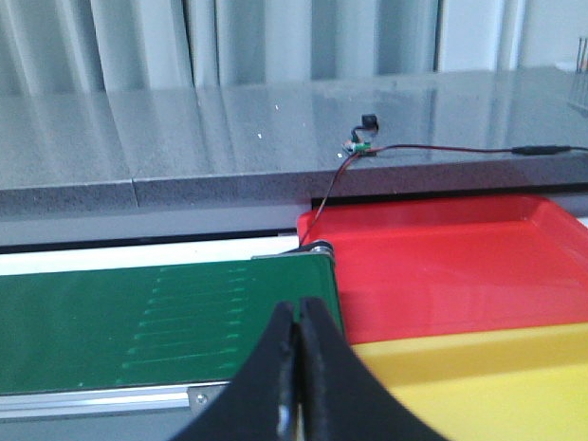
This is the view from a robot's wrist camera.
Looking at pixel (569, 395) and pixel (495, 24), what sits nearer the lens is pixel (569, 395).
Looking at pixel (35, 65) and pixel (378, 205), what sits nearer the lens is pixel (378, 205).
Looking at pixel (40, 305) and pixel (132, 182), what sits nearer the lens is pixel (40, 305).
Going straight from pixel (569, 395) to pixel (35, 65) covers 123.0 cm.
